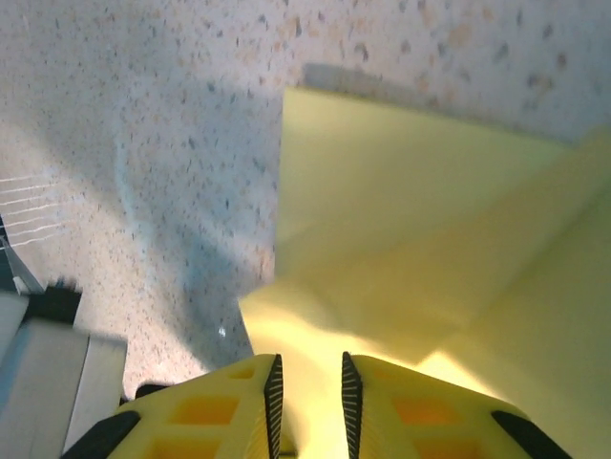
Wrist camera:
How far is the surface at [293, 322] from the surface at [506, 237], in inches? 3.0 inches.
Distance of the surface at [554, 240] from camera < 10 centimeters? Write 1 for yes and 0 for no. 1
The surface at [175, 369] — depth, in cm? 23.4 centimeters.
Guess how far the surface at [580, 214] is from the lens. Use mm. 67 millimeters.
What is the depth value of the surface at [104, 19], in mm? 169 millimeters.
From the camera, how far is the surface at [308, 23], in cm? 9.6 centimeters.
